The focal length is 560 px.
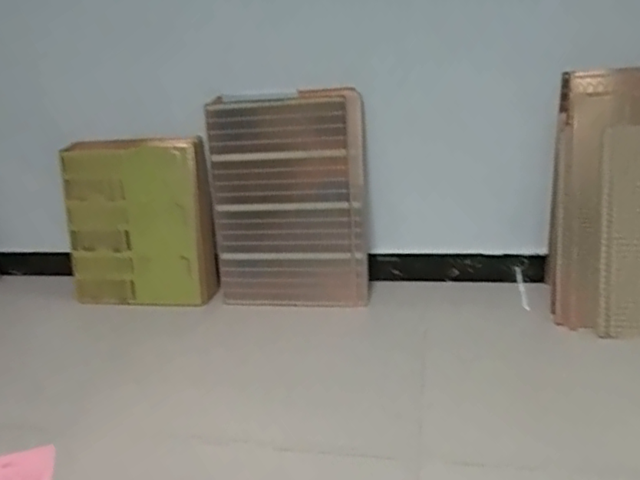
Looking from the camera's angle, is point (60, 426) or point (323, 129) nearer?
point (323, 129)

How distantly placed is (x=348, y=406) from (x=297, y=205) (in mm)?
591

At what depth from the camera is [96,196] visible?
1.74 metres

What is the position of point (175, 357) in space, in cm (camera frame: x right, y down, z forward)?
(-44.9, 36.5, 174.8)

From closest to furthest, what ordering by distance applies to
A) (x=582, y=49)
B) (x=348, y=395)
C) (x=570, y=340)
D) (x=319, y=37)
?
(x=570, y=340) → (x=348, y=395) → (x=319, y=37) → (x=582, y=49)

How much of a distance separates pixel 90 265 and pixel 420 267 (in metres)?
1.06

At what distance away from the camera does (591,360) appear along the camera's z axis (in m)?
1.41

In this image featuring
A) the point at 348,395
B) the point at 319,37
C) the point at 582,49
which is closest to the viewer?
the point at 348,395

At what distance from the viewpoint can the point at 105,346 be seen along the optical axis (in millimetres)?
1745

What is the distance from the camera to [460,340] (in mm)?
1540

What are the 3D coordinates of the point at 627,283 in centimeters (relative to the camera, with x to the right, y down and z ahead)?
(74.8, 10.6, 137.3)

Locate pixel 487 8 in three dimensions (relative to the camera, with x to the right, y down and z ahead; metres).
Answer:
(0.561, -0.774, 1.886)

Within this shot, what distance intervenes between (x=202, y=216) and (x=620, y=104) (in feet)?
3.78

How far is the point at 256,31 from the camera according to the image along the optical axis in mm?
1668

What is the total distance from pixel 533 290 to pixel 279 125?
2.695 ft

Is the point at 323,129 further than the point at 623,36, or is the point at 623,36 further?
the point at 623,36

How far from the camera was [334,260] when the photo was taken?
1.62 metres

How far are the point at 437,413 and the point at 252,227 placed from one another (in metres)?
0.73

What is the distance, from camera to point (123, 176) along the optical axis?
1.69 metres

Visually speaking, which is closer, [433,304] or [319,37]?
[433,304]

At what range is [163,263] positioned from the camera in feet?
5.76

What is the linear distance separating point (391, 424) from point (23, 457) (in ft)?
3.61

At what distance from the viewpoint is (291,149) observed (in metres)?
1.57
